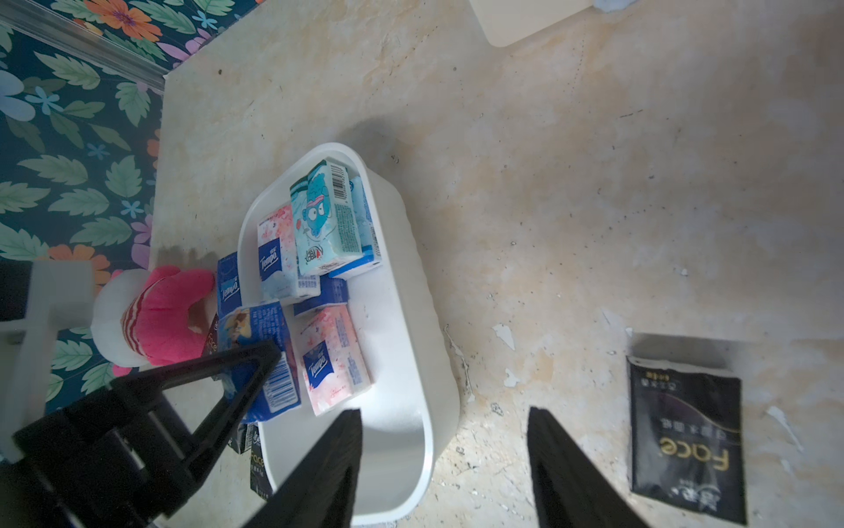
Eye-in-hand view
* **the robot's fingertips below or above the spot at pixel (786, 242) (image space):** below
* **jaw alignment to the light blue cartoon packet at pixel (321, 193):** left: 84 mm, then up: 30 mm
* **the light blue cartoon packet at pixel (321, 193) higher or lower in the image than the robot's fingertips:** higher
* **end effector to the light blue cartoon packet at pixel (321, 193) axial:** 154 mm
